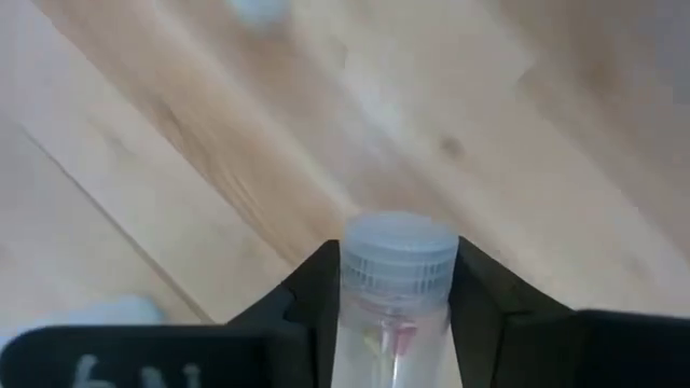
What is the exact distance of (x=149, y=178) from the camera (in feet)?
0.573

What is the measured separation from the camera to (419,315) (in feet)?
0.318

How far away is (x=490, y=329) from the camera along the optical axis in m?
0.067

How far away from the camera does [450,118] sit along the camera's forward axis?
189mm

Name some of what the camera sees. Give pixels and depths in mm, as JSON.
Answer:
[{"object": "small translucent bottle", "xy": [396, 282], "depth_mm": 94}]

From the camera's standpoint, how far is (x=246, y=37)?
0.604 ft

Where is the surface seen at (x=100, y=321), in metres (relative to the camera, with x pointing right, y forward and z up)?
(-0.114, 0.160, -0.057)

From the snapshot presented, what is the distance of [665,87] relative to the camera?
0.200 metres

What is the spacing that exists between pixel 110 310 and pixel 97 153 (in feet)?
0.254

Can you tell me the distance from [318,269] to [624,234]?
0.631 feet

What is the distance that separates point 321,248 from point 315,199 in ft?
0.273

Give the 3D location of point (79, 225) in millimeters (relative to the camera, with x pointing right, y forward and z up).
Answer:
(-132, 170, -14)

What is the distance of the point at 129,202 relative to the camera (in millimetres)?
173

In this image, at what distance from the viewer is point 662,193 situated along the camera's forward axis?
7.66 inches

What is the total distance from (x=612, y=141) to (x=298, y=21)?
18.6 centimetres

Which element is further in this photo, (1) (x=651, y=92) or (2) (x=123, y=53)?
(1) (x=651, y=92)
